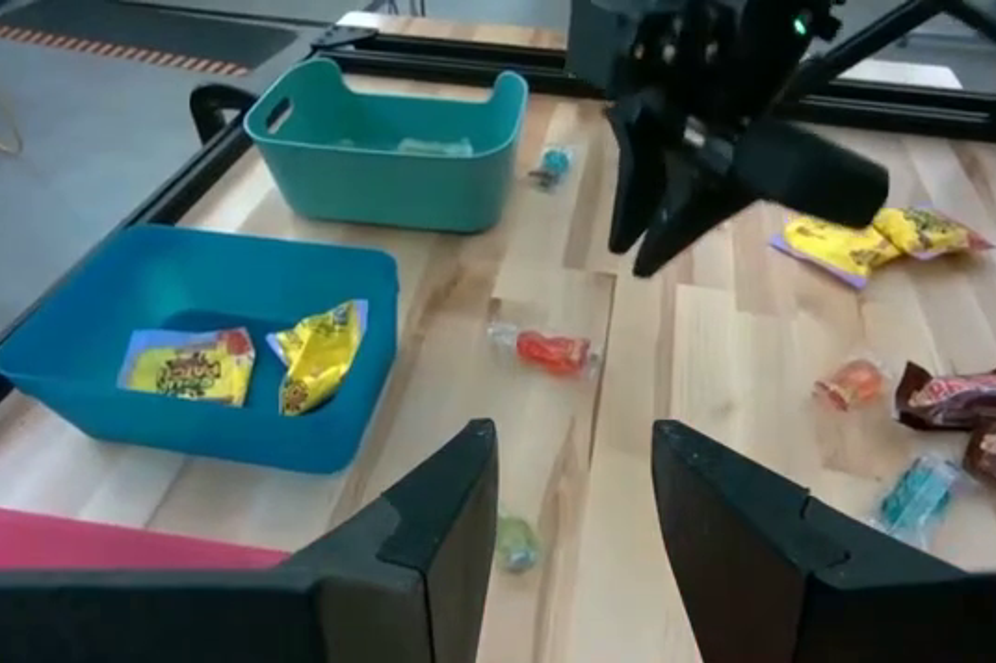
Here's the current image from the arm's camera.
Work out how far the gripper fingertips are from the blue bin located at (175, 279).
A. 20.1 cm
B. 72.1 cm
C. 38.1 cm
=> C
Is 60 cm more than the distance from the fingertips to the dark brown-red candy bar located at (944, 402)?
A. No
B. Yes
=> B
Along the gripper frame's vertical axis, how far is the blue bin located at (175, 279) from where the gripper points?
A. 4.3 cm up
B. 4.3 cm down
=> B
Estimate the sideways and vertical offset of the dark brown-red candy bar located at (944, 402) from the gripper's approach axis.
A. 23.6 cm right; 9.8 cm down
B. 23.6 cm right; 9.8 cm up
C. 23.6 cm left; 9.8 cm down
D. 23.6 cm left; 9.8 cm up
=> A
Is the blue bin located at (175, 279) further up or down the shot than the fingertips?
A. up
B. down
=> A
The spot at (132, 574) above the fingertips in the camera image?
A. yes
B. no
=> B
